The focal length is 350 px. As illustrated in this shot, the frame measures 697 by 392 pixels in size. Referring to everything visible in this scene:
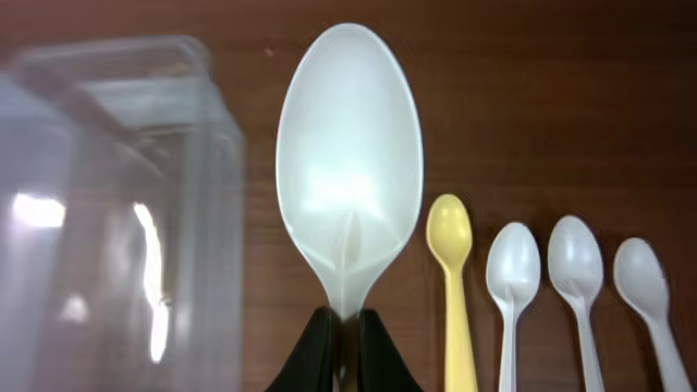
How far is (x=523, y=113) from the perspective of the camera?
298 mm

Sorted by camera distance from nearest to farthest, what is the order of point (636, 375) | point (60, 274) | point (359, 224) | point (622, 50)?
point (359, 224) → point (636, 375) → point (60, 274) → point (622, 50)

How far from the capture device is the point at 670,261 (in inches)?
10.15

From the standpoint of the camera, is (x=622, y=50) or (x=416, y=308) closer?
(x=416, y=308)

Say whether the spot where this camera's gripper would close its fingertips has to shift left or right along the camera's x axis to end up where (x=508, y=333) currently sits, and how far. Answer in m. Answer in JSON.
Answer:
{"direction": "right", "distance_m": 0.114}

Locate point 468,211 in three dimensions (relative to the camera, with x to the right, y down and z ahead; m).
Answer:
(0.097, 0.013, 0.277)

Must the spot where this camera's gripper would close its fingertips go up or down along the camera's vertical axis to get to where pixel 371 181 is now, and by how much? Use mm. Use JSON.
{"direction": "up", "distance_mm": 38}

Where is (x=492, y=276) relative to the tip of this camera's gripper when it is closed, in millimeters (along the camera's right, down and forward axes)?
(106, 23, 157)

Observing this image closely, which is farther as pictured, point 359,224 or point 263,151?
point 263,151

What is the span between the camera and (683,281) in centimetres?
25.4

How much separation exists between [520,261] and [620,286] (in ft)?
0.234

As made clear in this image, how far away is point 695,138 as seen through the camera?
284 mm

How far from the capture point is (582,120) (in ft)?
0.963

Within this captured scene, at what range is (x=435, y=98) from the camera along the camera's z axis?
306 mm

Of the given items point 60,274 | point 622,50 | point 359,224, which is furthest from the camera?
point 622,50

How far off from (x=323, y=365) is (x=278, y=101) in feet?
0.917

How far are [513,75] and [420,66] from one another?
0.266 ft

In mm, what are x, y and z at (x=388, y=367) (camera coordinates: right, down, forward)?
(8, 31, 62)

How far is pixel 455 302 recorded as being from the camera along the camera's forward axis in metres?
0.248

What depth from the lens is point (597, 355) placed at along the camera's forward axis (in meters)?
0.243

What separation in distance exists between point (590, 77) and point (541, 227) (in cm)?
14.6

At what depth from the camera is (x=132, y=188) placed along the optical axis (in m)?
0.296

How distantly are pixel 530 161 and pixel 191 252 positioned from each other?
282mm

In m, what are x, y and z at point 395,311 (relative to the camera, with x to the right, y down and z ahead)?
(0.037, 0.086, 0.258)

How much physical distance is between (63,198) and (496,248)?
353 mm

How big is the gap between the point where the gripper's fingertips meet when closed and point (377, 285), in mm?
174
